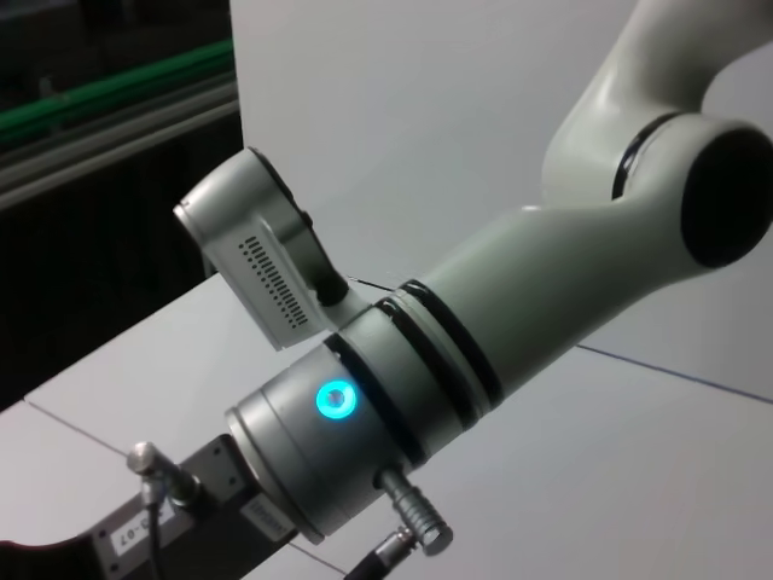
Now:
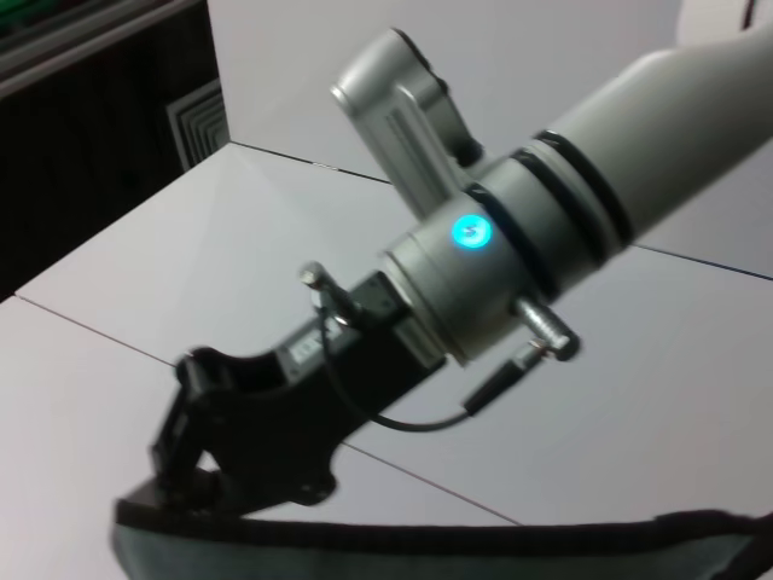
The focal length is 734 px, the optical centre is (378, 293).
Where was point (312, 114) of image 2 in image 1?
[336, 229]
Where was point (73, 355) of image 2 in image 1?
[74, 468]
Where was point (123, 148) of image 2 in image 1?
[148, 250]
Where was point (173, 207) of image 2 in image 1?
[191, 315]
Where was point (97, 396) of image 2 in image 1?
[95, 515]
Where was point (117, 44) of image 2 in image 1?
[151, 153]
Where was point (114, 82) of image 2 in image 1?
[145, 188]
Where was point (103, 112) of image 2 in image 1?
[132, 216]
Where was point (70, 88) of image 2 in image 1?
[102, 193]
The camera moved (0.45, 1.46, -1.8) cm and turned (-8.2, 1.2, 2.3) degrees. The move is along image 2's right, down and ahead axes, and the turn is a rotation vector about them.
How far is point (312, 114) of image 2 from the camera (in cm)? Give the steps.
Match in image 1: (336, 229)
Lens distortion: small
Corrected for the turn = (336, 229) rotated by (8.2, -1.2, -2.3) degrees = (315, 123)
Shift in y = 123 - 114 = 9 px, too small to triangulate
Depth by eye ≈ 93.4 cm
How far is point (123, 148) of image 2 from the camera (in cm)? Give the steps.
Match in image 1: (148, 250)
Lens distortion: small
Corrected for the turn = (148, 250) rotated by (8.2, -1.2, -2.3) degrees = (123, 152)
Shift in y = 152 - 148 = 4 px, too small to triangulate
Depth by eye ≈ 232.1 cm
